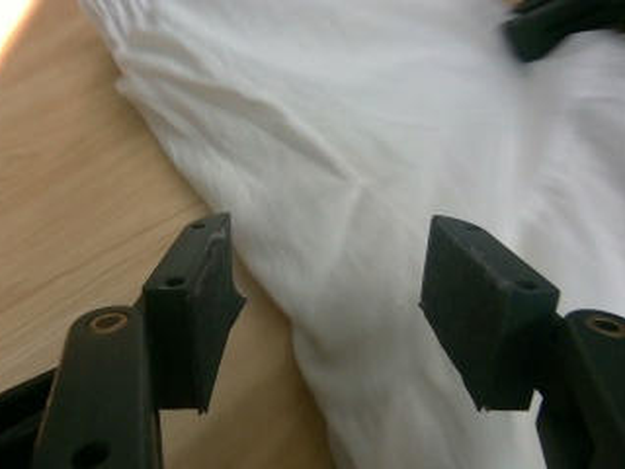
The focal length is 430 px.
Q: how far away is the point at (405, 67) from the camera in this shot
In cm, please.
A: 21.3 cm
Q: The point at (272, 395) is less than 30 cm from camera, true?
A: yep
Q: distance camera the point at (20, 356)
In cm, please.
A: 14.5 cm
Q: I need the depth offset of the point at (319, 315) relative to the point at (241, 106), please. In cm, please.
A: -3.9 cm
